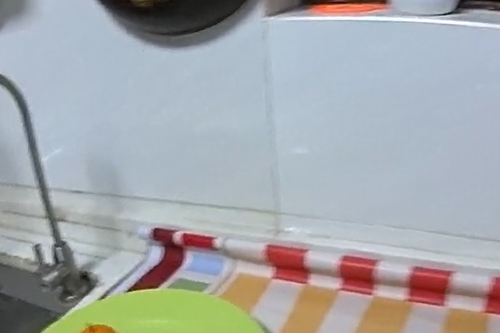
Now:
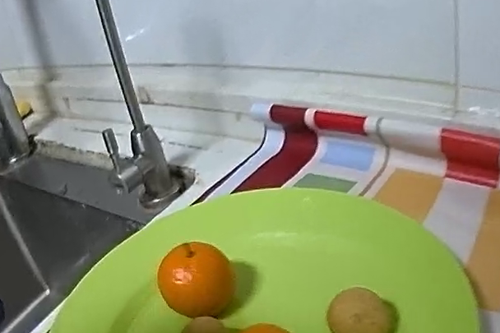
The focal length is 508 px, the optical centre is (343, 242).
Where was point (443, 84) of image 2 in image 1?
[268, 212]
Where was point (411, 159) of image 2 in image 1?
[250, 267]
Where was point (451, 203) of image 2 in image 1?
[273, 296]
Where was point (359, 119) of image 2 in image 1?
[211, 239]
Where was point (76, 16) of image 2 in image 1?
[6, 144]
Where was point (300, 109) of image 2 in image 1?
[172, 231]
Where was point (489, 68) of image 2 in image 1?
[298, 200]
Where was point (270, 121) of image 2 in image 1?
[152, 239]
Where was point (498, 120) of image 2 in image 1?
[307, 236]
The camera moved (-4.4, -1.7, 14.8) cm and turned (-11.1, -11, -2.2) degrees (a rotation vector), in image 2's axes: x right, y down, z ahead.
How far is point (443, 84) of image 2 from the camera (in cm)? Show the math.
Same point in image 1: (268, 212)
Lens distortion: too large to triangulate
Depth ≈ 33.4 cm
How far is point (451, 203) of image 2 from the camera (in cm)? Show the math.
Same point in image 1: (273, 296)
Lens distortion: small
With the camera's turn undone = (273, 296) rotated by (11.1, 11, 2.2) degrees = (371, 196)
Shift in x = 371 − 451 = -80 px
Pixels from centre = 371 − 343 = 28 px
Depth = (focal length × move right − pixels from centre × move ahead) / shift = (508 × (-4.4) − 28 × 14.8) / (-80) = (-2235.2 − 414.4) / (-80) = -2649.6 / (-80) = 33.1 cm
